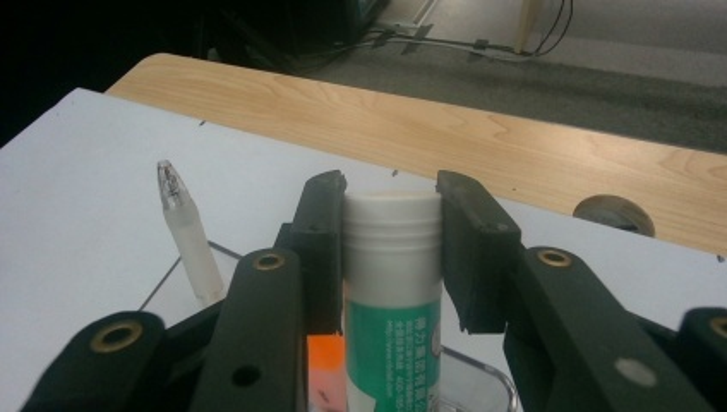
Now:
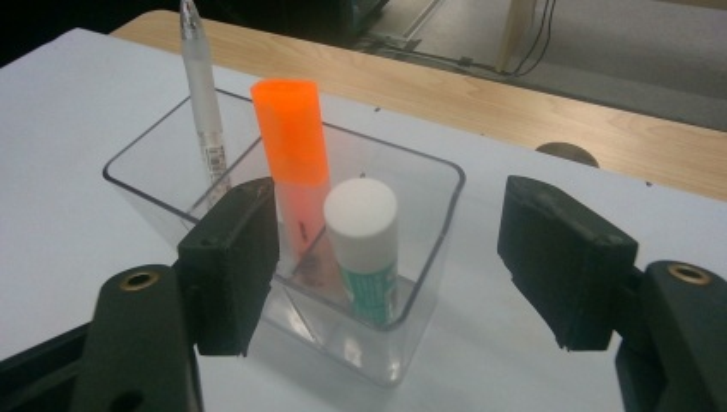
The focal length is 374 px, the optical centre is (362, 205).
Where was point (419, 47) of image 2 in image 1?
[430, 33]
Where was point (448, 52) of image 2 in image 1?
[462, 35]
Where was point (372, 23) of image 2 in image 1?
[380, 10]
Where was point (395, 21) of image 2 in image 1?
[403, 5]
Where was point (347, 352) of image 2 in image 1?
out of view
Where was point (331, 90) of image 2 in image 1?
[343, 141]
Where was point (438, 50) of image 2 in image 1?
[451, 34]
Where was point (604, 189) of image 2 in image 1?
[665, 268]
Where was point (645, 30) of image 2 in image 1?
out of view
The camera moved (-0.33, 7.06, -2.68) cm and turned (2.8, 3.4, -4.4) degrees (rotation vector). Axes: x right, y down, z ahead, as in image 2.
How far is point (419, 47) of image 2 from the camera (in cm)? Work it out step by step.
In image 1: (430, 33)
Lens distortion: small
With the camera's turn undone = (430, 33) rotated by (-2.8, -3.4, 4.4) degrees = (418, 61)
Parallax in y = 61 - 47 = 14 px
Pixels from centre = 61 - 205 = -144 px
Depth = (focal length * move down - pixels from centre * move ahead) / parallax = (374 * 7.06 - (-144) * (-2.68)) / 14 = (2640.44 - 385.92) / 14 = 2254.52 / 14 = 161.0 cm
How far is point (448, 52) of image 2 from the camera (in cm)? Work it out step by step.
In image 1: (462, 35)
Lens distortion: small
With the camera's turn undone = (462, 35) rotated by (-2.8, -3.4, 4.4) degrees = (448, 66)
Parallax in y = 66 - 52 = 14 px
Pixels from centre = 66 - 205 = -139 px
Depth = (focal length * move down - pixels from centre * move ahead) / parallax = (374 * 7.06 - (-139) * (-2.68)) / 14 = (2640.44 - 372.52) / 14 = 2267.92 / 14 = 162.0 cm
